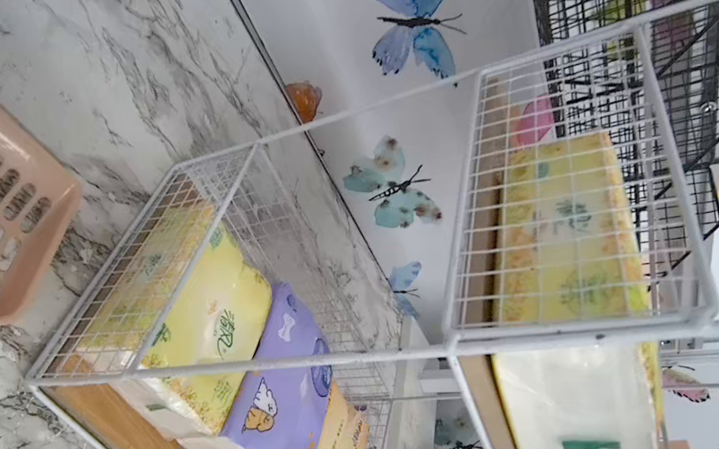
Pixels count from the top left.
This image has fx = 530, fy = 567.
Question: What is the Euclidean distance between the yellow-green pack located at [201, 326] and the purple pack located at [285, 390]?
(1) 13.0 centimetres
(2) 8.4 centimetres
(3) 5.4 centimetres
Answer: 2

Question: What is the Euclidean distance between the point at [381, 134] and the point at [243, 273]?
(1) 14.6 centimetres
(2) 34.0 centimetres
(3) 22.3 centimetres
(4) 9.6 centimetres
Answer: 2

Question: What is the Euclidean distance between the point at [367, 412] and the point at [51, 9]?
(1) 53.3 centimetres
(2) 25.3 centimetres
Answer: 1

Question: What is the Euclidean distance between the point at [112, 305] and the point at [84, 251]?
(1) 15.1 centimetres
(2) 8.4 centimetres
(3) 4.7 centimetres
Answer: 3

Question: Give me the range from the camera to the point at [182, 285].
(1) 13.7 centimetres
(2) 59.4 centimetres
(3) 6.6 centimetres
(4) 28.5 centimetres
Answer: 4

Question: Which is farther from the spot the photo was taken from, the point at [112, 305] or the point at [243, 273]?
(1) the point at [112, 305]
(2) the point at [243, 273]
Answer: 2

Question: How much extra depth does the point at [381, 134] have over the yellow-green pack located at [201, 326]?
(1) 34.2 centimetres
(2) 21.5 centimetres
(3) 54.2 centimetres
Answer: 1

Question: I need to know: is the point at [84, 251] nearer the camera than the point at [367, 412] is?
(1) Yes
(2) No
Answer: 1

